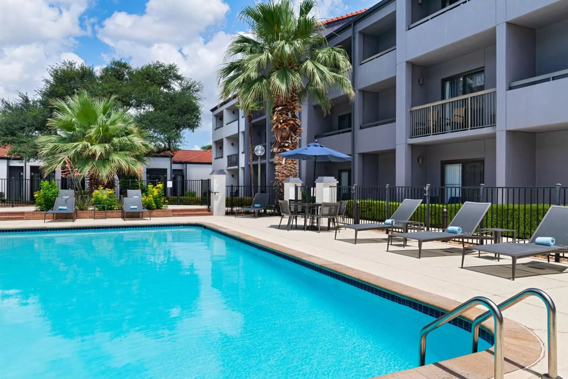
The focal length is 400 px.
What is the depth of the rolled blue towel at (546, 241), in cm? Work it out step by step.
Endpoints: (534, 240), (555, 242)
Physical size ≈ 30.0 cm
Size in pixels = sqrt((555 - 534)^2 + (242 - 240)^2) = 21 px
Depth = focal length * physical size / size in pixels = 400 * 30.0 / 21 = 571.4 cm
